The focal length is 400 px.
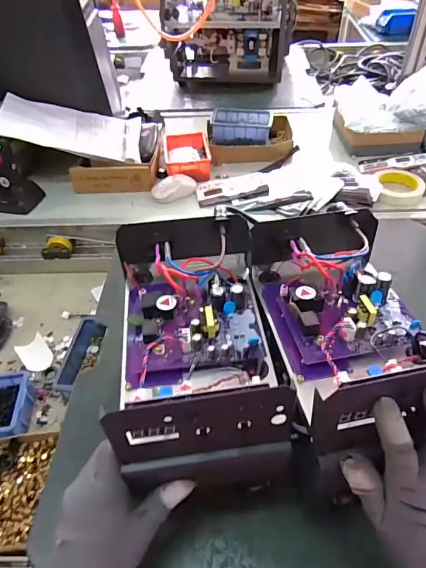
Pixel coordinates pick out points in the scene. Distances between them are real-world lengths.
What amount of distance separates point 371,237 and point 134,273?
283mm

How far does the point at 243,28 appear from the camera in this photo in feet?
3.944

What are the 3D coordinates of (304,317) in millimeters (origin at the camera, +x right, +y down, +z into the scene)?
(90, 33, 384)

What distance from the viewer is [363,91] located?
0.958m

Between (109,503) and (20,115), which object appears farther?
(20,115)

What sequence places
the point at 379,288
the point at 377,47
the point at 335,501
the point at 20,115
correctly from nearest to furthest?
1. the point at 335,501
2. the point at 379,288
3. the point at 20,115
4. the point at 377,47

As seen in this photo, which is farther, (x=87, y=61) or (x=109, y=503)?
(x=87, y=61)

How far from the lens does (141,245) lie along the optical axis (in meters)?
0.463

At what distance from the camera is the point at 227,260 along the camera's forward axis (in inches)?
19.73

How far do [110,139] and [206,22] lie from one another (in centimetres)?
57.1

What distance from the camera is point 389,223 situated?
0.766m

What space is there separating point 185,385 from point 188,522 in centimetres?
24.6

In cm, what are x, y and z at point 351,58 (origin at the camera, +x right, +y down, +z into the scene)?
(52.4, -85.0, 152.0)

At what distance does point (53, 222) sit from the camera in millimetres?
827

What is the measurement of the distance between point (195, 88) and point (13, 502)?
4.065 ft

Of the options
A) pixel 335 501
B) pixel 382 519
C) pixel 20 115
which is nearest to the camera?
pixel 382 519

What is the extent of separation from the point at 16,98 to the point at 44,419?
724 millimetres

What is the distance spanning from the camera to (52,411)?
61.4 cm

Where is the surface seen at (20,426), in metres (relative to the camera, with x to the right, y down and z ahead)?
(-0.268, 0.199, 0.554)

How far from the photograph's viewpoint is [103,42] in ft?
3.233

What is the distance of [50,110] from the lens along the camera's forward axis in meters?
0.947

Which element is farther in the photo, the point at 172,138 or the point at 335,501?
the point at 172,138

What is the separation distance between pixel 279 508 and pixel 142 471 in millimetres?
180
